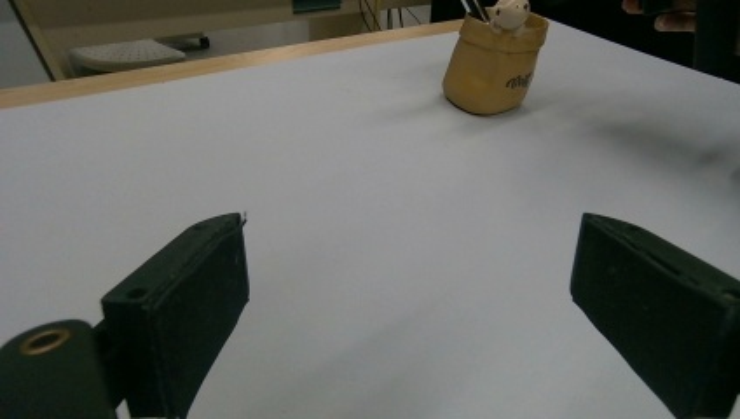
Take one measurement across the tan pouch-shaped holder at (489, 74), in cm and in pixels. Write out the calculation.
Physical span ≈ 7.3 cm
Edges: (456, 48), (532, 73)
Span in pixels = √((532 − 456)² + (73 − 48)²) = 80 px
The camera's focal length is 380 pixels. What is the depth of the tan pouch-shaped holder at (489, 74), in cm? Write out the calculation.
Distance = focal length × physical span / span in pixels = 380 × 7.3 / 80 = 34.7 cm
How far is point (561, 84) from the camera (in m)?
0.43
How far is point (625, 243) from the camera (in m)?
0.08
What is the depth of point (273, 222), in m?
0.23
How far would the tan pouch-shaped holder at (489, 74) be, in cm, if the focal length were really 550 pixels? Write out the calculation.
Distance = focal length × physical span / span in pixels = 550 × 7.3 / 80 = 50.2 cm
